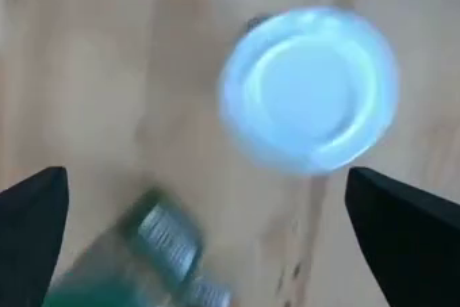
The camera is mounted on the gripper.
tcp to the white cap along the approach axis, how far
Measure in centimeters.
1.6 cm

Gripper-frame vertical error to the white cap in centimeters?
up: 2.2 cm

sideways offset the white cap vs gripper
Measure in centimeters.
right: 2.7 cm

